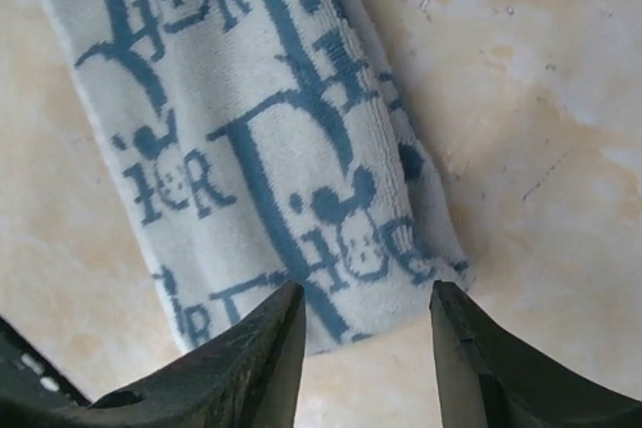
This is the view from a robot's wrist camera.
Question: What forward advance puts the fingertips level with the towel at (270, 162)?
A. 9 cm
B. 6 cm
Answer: B

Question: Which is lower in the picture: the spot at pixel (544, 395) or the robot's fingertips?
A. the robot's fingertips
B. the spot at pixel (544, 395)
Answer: B

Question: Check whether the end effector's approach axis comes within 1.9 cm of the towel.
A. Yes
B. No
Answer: B

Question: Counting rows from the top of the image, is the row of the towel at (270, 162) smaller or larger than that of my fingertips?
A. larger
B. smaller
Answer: B

